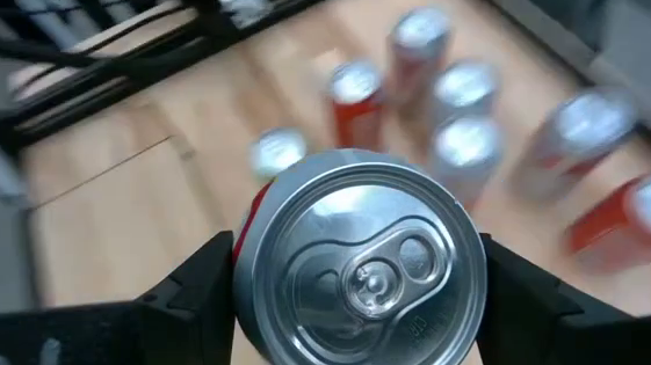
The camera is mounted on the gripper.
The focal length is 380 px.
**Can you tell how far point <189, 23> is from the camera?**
61.1 centimeters

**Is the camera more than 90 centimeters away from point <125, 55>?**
no

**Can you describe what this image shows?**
A black gripper holds a drink can seen from the top, with several more cans standing blurred on a light wooden surface behind it.

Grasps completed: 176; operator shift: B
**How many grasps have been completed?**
176 grasps

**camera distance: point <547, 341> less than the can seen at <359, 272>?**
yes

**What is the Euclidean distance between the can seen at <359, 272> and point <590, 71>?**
53.9 centimeters

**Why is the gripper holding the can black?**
The can isn't black; its top is silver.

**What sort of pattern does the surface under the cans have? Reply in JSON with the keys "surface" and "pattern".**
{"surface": "light brown wood", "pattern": "wood grain"}

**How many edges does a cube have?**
12 edges

